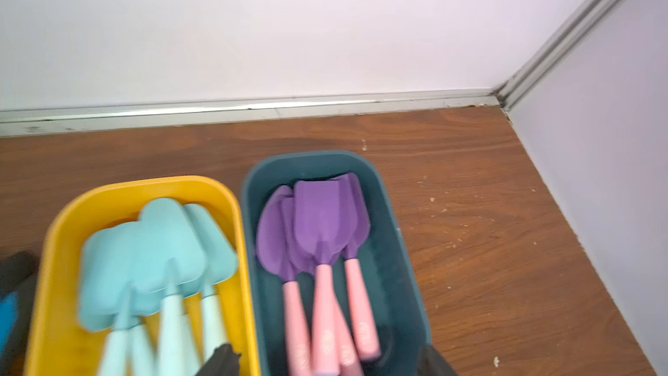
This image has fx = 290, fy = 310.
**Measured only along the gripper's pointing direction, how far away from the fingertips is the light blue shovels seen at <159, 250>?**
16.3cm along the approach axis.

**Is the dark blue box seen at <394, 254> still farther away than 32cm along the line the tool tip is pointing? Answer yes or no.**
no

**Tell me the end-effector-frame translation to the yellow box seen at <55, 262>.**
The fingertips will meet the yellow box seen at <55, 262> after a gripper-frame move of 22.7cm to the left, 7.8cm down and 12.9cm forward.

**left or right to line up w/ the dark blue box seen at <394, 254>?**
Right!

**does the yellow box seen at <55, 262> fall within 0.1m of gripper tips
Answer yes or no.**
no

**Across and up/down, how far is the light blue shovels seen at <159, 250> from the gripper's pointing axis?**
The alignment correction needed for the light blue shovels seen at <159, 250> in the gripper's own frame is 15.9cm to the left and 9.3cm down.

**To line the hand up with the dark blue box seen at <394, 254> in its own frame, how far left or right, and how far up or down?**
In gripper coordinates, pointing the fingers straight at the dark blue box seen at <394, 254> calls for a shift of 8.4cm to the right and 13.4cm down.

